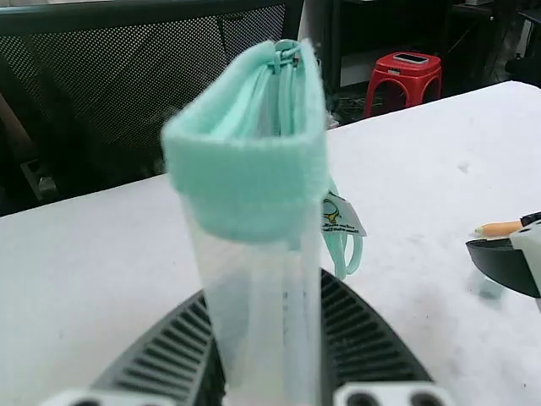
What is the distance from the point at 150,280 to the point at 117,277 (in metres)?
0.035

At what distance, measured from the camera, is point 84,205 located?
0.452 m

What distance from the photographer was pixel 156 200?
1.463ft

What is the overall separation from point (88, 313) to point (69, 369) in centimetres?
5.0

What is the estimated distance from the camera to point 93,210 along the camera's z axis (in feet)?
1.451

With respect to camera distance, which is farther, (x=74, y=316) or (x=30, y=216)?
(x=30, y=216)

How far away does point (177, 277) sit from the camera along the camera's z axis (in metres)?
0.342

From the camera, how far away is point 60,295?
0.344 m

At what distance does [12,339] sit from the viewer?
312mm

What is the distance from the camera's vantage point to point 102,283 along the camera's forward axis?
0.348 metres

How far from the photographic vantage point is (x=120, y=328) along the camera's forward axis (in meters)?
0.306

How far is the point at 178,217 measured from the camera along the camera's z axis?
420 millimetres

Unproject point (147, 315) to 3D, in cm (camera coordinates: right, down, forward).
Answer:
(-9.9, 8.8, 31.2)

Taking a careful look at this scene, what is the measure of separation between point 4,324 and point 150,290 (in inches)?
4.95

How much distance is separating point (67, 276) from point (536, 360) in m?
0.398

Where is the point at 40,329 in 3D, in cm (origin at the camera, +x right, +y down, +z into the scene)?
(-19.0, 10.1, 31.6)

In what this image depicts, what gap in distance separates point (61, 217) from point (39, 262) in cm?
7.1

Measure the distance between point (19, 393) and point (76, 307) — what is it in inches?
2.97

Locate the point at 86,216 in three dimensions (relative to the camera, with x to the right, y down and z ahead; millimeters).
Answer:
(-207, 12, 433)

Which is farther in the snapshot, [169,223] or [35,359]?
[169,223]
